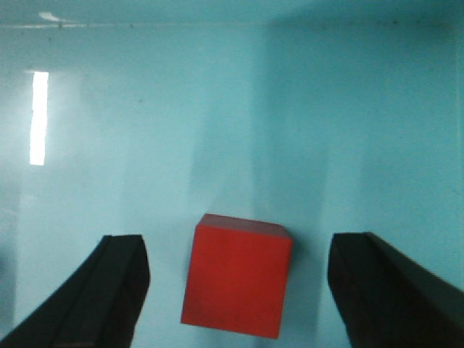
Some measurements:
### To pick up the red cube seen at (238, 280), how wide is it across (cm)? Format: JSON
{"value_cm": 3.9}

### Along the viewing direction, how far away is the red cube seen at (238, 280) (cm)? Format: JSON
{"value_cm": 14.1}

